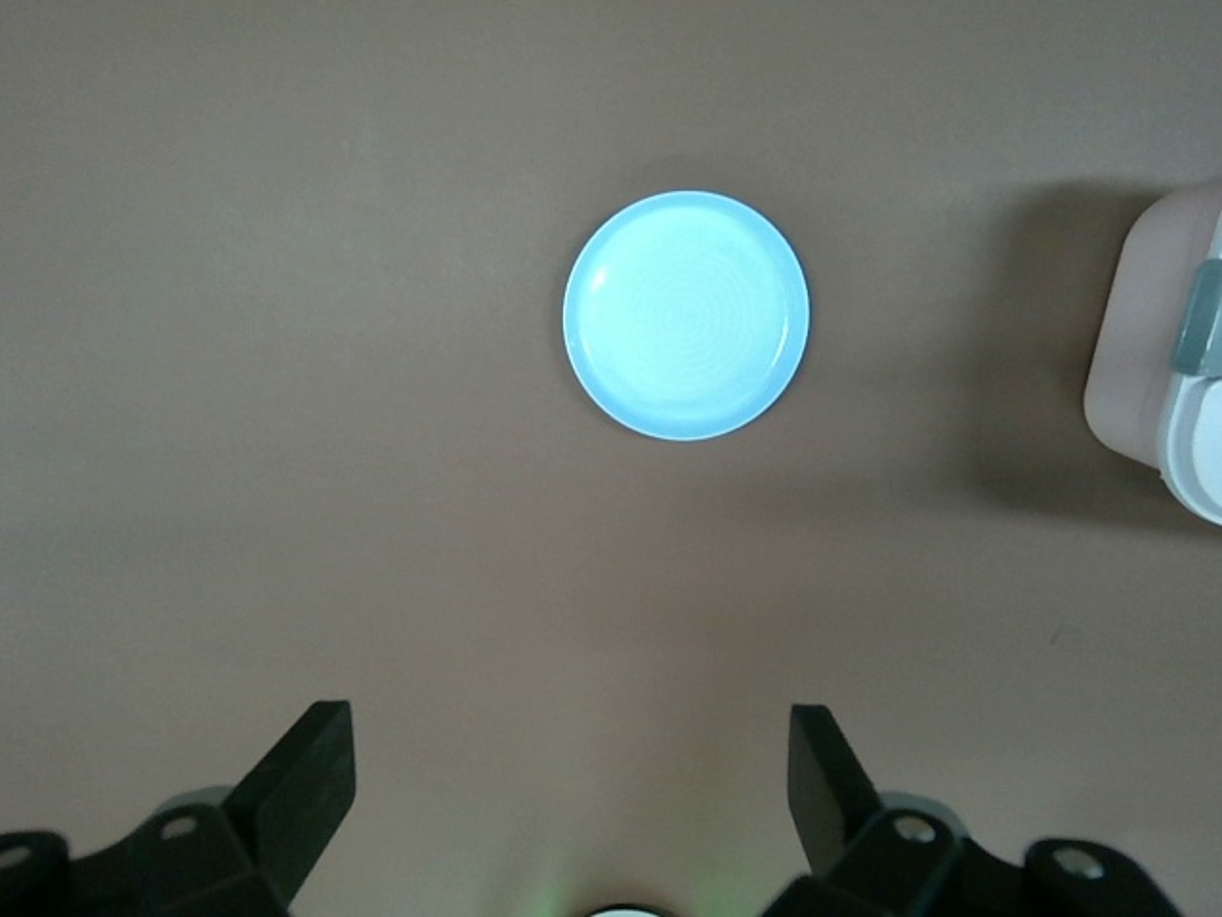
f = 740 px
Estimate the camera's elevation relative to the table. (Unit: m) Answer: 0.592 meters.
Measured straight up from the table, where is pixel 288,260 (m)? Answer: 0.000 meters.
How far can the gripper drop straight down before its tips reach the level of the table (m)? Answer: 0.446 meters.
